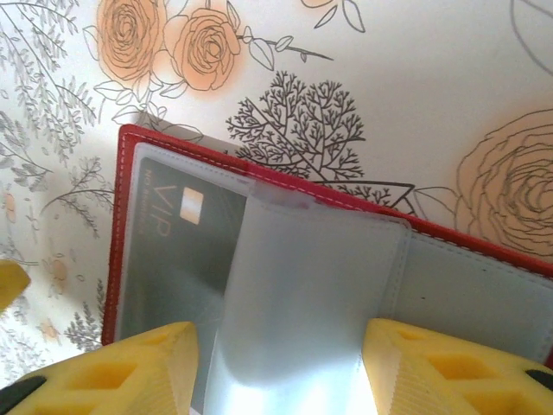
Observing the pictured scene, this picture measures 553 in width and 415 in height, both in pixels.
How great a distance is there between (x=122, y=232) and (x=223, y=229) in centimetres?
5.2

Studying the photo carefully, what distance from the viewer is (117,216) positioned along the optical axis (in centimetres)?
14.2

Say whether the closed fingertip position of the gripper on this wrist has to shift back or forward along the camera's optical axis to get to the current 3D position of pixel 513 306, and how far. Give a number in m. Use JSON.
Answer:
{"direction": "back", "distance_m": 0.017}

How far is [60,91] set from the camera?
157 millimetres

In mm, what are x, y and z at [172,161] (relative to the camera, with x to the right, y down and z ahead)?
(-36, -16, 114)

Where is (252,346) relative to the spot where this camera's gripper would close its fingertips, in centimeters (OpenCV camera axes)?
(-0.9, 0.5, 0.4)

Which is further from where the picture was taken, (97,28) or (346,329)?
(97,28)

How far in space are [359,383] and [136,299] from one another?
3.62 inches

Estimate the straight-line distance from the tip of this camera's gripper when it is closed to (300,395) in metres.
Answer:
0.022

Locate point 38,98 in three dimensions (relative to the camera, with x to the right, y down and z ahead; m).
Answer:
(-0.121, -0.054, 0.167)

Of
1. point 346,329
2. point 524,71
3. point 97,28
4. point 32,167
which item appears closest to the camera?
point 524,71

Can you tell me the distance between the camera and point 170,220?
0.390 feet

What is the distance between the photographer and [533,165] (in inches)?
2.88

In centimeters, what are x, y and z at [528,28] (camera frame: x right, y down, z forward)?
(5.3, -3.8, 7.0)

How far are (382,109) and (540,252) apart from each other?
4.9cm

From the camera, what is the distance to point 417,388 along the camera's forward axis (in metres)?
0.063

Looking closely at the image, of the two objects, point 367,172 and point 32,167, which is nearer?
point 367,172

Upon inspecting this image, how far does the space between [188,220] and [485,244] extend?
87mm

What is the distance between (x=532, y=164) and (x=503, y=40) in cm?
2.8

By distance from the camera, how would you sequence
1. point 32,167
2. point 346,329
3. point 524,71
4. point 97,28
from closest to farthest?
point 524,71 < point 346,329 < point 97,28 < point 32,167

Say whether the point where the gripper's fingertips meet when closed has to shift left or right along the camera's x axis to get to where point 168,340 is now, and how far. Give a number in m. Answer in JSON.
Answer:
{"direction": "left", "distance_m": 0.027}

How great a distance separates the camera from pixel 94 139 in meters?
0.149

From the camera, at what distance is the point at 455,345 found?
0.240 ft

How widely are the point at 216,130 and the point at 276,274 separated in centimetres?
5.5

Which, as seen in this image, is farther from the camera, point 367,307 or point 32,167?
point 32,167

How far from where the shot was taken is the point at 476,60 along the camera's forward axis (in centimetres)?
7.6

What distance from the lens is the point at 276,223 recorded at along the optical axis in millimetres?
89
